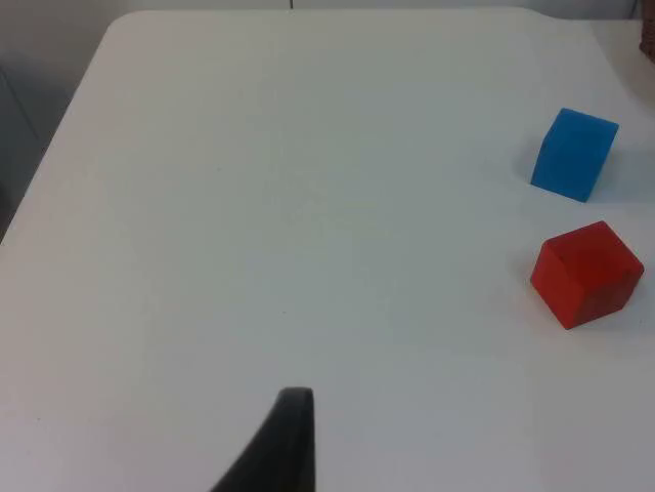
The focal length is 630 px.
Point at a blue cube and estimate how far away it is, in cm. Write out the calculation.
Position in the image: (578, 140)
Edge pixels: (557, 192), (588, 116)
Apparent size = √((588 − 557)² + (192 − 116)²) = 82 px
Actual size ≈ 6.7 cm
Distance from the camera = focal length × actual size ÷ apparent size = 630 × 6.7 ÷ 82 = 51.5 cm
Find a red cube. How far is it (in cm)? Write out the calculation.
Position in the image: (587, 274)
Edge pixels: (546, 302), (623, 244)
Apparent size = √((623 − 546)² + (302 − 244)²) = 96 px
Actual size ≈ 6.6 cm
Distance from the camera = focal length × actual size ÷ apparent size = 630 × 6.6 ÷ 96 = 43.3 cm
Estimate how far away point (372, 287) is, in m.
0.490
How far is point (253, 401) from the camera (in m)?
0.431
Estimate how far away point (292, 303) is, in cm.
48.2
